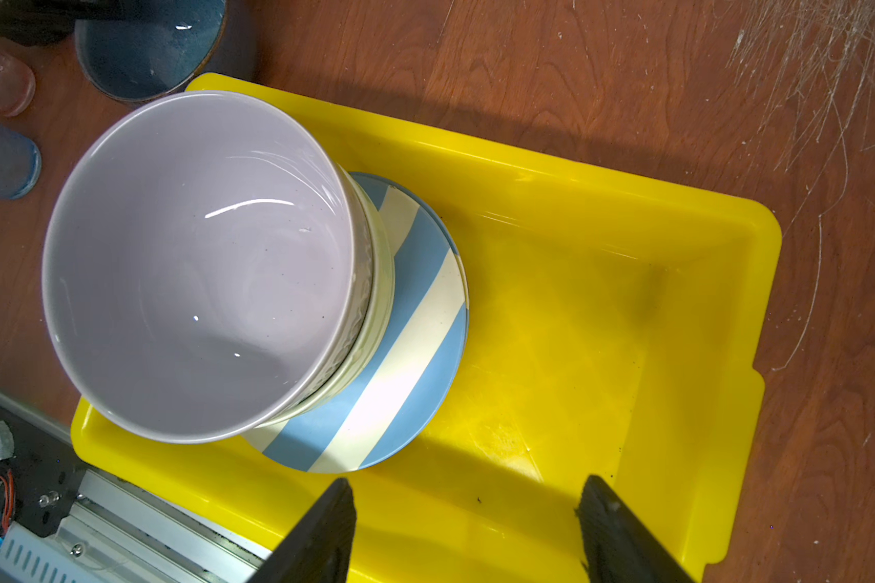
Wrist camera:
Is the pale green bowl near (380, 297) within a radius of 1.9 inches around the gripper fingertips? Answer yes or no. No
